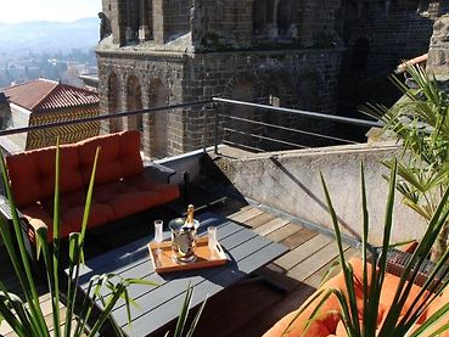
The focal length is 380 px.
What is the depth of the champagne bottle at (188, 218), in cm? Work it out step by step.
Edges: (193, 205), (188, 228)
Actual size ≈ 18.6 cm
Size in the image = √((193 − 188)² + (228 − 205)²) = 24 px
Depth = focal length × actual size ÷ size in the image = 380 × 18.6 ÷ 24 = 294.5 cm
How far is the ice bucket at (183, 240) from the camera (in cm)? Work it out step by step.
Edges: (185, 218), (179, 261)
Actual size ≈ 31.5 cm
Size in the image = √((185 − 179)² + (261 − 218)²) = 43 px
Depth = focal length × actual size ÷ size in the image = 380 × 31.5 ÷ 43 = 278.4 cm
